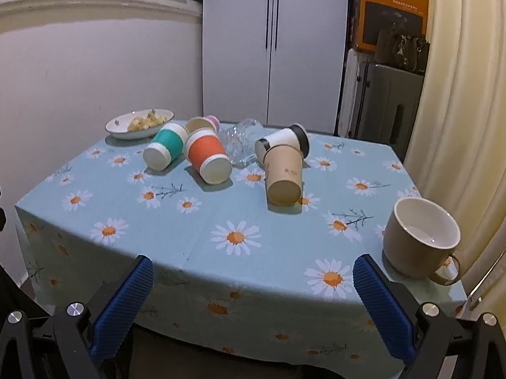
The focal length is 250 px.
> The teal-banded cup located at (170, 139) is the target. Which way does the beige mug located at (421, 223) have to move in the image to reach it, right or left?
left
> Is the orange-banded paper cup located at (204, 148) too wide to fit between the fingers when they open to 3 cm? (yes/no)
yes
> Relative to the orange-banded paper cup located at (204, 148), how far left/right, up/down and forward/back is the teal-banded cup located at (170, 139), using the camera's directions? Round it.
8 cm to the left / 3 cm up / 5 cm forward
